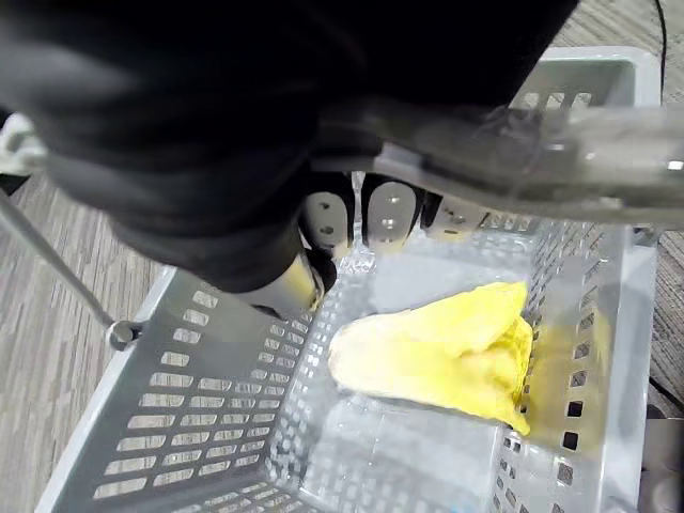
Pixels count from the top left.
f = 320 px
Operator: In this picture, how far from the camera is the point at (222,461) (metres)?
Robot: 0.296 m
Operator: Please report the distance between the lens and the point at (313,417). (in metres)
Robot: 0.348 m
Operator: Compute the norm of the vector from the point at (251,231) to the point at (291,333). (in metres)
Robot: 0.305 m
